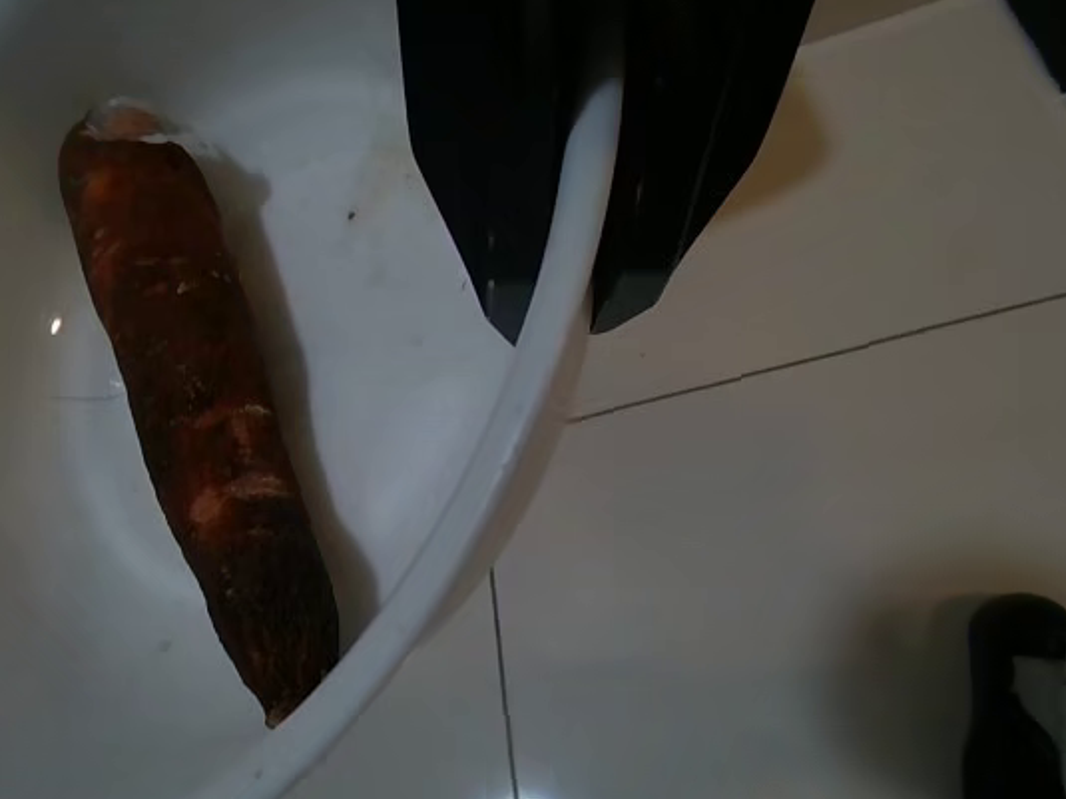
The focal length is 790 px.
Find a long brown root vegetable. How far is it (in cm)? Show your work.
Position in the image: (142, 210)
Endpoints: (139, 430), (270, 390)
Apparent size = √((270 - 139)² + (430 - 390)²) = 137 px
Actual size ≈ 2.2 cm
Distance from the camera = focal length × actual size / apparent size = 790 × 2.2 / 137 = 12.7 cm
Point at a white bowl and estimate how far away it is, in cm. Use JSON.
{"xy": [58, 738], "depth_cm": 13.0}
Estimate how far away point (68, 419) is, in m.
0.169
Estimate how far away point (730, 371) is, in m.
0.623
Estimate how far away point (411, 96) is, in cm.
7.1
